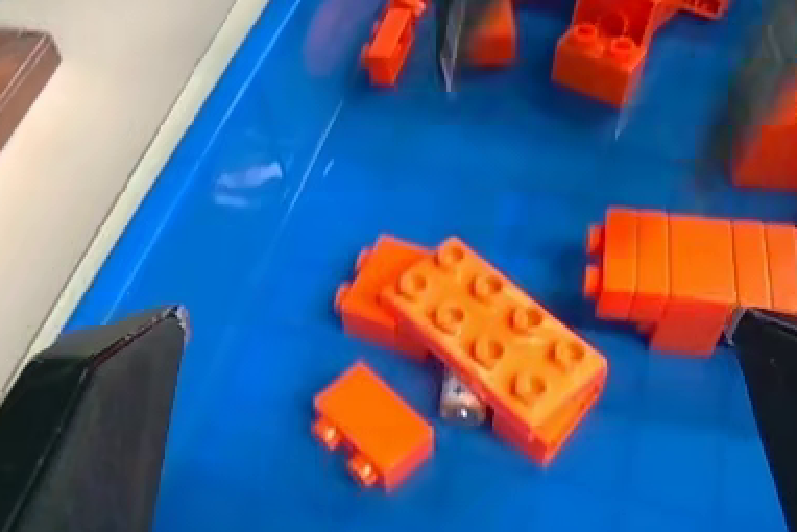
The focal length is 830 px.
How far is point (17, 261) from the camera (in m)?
0.27
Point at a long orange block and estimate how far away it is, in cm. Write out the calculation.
Location: (516, 355)
Edges: (404, 273), (573, 409)
Span in the image = √((573 − 404)² + (409 − 273)²) = 217 px
True span ≈ 5.9 cm
Depth = focal length × true span ÷ span in the image = 830 × 5.9 ÷ 217 = 22.6 cm
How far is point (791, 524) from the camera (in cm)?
8.8
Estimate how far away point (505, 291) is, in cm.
22.5
